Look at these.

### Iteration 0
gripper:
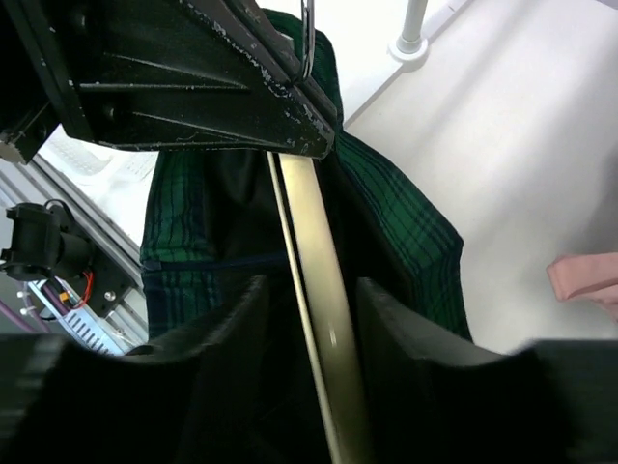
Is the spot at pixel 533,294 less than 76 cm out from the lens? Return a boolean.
true


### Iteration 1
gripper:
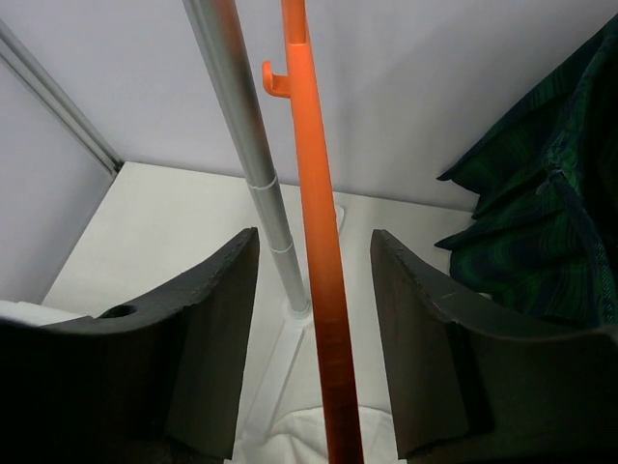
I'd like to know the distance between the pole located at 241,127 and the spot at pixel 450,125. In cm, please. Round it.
36 cm

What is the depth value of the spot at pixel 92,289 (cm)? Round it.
64 cm


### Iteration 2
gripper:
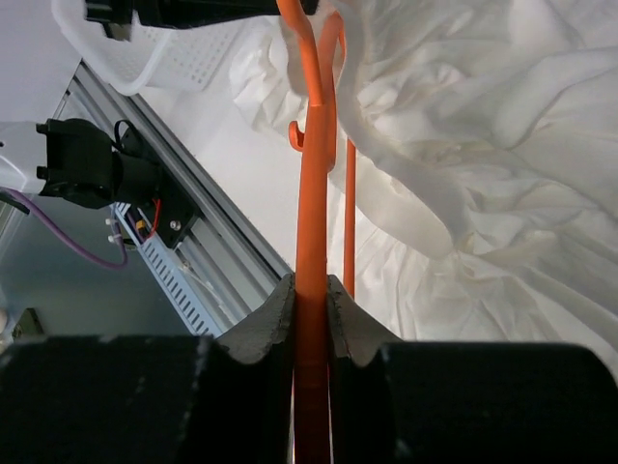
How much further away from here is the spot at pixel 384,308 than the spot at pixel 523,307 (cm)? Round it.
6 cm

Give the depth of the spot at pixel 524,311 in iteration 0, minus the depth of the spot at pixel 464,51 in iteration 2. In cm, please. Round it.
16 cm

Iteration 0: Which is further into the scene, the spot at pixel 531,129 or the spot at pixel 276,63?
the spot at pixel 531,129

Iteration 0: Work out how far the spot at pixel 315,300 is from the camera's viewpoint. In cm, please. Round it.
13 cm

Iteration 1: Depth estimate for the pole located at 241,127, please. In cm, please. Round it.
21 cm

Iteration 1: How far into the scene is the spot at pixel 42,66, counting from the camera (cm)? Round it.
60 cm

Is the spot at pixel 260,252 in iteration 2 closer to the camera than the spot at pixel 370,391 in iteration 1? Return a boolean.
true

